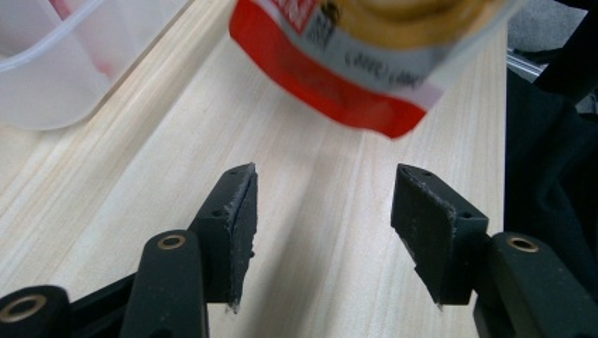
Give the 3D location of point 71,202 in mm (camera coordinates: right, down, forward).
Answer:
(-100, 14, 133)

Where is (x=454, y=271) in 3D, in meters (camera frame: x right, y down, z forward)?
(0.038, 0.025, 0.074)

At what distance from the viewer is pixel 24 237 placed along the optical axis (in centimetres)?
12.4

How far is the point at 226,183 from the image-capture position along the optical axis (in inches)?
3.44

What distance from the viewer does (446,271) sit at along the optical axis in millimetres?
74

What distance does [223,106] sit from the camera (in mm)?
166

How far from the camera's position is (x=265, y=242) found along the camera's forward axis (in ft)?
0.460

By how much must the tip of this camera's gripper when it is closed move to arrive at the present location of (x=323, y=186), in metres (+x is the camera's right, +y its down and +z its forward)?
(0.003, 0.001, 0.043)

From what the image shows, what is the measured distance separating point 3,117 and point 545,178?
0.337m

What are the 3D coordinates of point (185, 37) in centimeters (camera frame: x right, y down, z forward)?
(-6.7, -7.8, 18.0)

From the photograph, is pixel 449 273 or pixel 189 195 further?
pixel 189 195

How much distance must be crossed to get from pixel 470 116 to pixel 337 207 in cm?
11.1

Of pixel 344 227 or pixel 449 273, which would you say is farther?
pixel 344 227

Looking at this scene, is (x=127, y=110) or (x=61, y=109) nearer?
(x=61, y=109)

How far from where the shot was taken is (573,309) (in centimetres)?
5.1

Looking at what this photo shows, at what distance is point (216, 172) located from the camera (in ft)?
0.491

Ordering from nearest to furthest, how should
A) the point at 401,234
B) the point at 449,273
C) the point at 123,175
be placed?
the point at 449,273
the point at 401,234
the point at 123,175

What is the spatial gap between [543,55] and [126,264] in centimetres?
167.1

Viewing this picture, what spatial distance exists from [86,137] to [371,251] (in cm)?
14.7

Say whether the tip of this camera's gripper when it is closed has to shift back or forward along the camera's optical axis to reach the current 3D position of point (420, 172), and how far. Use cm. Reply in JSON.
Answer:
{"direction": "back", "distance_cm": 2.0}

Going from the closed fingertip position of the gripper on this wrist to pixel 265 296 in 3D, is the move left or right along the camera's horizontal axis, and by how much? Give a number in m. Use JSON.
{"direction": "left", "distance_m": 0.024}

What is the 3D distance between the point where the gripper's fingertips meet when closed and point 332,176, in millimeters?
47

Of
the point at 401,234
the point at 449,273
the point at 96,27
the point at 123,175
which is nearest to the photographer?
the point at 449,273

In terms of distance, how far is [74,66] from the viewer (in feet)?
0.392

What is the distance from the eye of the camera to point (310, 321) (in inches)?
5.13

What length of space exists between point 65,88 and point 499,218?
0.217 metres

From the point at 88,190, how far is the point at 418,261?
0.138 m
